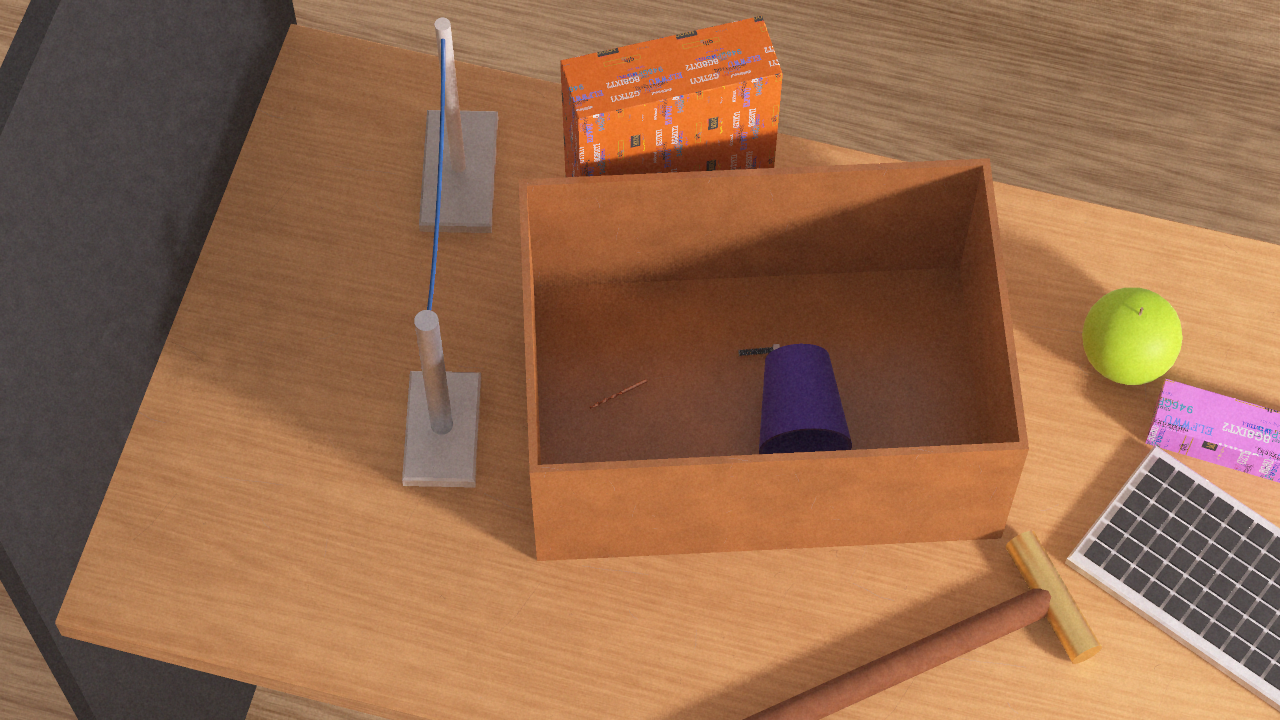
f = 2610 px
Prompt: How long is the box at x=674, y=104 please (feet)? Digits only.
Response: 0.6

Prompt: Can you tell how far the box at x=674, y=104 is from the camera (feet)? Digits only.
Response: 6.8

